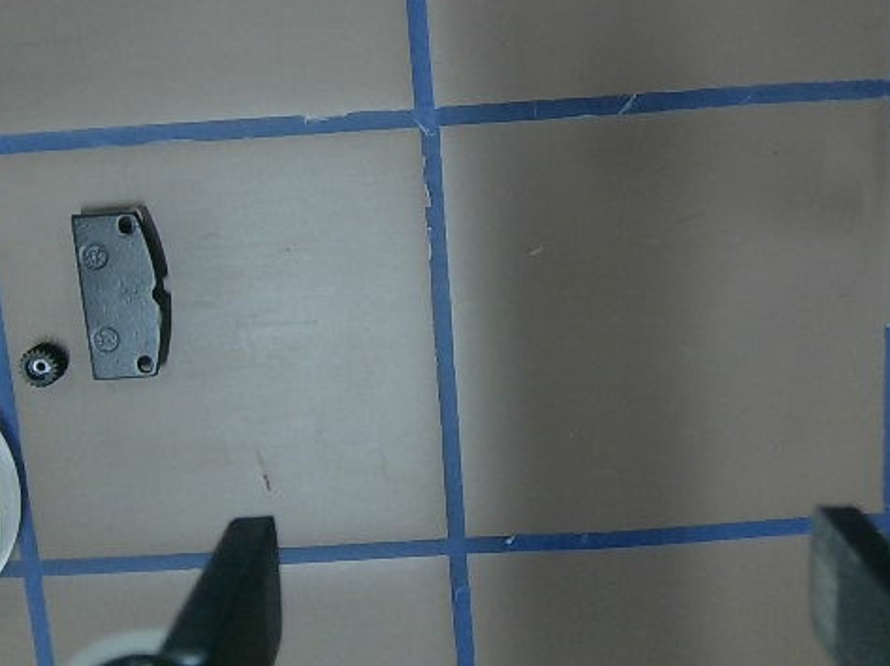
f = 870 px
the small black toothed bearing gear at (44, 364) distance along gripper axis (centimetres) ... 30.0
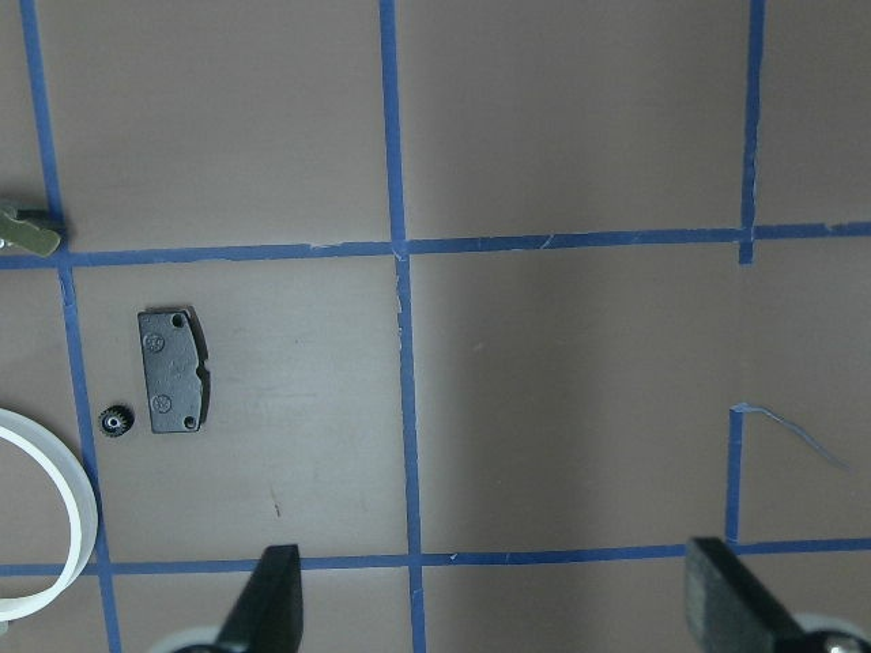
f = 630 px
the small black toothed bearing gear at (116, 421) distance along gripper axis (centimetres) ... 29.6
